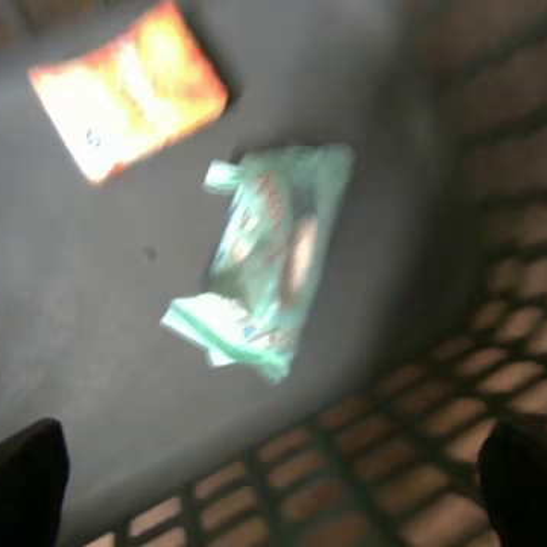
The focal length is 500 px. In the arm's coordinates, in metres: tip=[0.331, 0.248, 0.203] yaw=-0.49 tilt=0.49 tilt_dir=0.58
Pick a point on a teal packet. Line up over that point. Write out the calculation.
Teal packet: pixel (240, 319)
Spot straight below the gripper: (188, 326)
Error right in the image ≈ 0.028 m
Error up in the image ≈ 0.003 m
Image right, in the arm's axes = (cos(yaw), sin(yaw)) = (cos(-0.49), sin(-0.49)) = (0.882, -0.471)
Image up, in the arm's axes = (-sin(yaw), cos(yaw)) = (0.471, 0.882)
Move = error right * image right + error up * image up = 0.028 * (0.882, -0.471) + 0.003 * (0.471, 0.882) = (0.026, -0.011) m
Target = tip + move = (0.331, 0.248) + (0.026, -0.011) = (0.357, 0.237) m
Distance to move = sqrt(0.026^2 + (-0.011)^2) = 0.028 m
Lined up already (within 0.02 m)? 0.028 >= 0.02, so no
